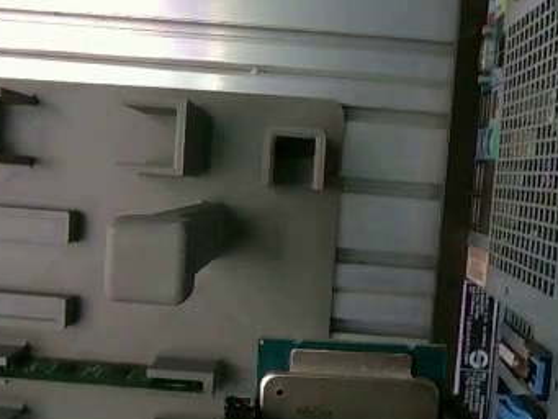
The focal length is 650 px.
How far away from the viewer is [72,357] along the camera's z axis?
0.37 metres

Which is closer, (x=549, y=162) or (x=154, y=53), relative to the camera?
(x=549, y=162)

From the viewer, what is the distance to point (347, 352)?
6.19 inches

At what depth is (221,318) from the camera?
364 mm

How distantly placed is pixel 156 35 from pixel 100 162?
7.7 cm

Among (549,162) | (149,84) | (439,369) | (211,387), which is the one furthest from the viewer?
(149,84)

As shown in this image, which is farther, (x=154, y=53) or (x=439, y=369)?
(x=154, y=53)

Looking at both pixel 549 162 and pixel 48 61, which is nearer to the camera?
pixel 549 162

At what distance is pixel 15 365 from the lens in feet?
1.17

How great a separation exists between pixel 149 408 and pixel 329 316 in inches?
4.47

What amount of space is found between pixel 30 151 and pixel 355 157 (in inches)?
7.10

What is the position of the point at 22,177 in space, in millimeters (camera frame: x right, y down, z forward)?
(-142, -18, 366)

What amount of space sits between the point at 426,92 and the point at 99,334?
0.23 metres

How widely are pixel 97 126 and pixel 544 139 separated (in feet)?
0.77

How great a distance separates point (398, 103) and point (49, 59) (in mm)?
196

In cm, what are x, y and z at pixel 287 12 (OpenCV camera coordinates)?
(0.5, -10.9, 35.7)

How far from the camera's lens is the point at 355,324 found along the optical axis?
36.4 centimetres

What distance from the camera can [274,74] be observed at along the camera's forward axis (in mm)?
359

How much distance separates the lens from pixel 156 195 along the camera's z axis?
361mm

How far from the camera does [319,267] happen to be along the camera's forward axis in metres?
0.36

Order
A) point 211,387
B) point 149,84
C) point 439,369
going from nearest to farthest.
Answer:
point 439,369 → point 211,387 → point 149,84

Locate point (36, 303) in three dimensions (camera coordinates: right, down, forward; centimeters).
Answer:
(-13.2, 5.1, 36.0)

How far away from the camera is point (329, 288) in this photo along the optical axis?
0.36 meters
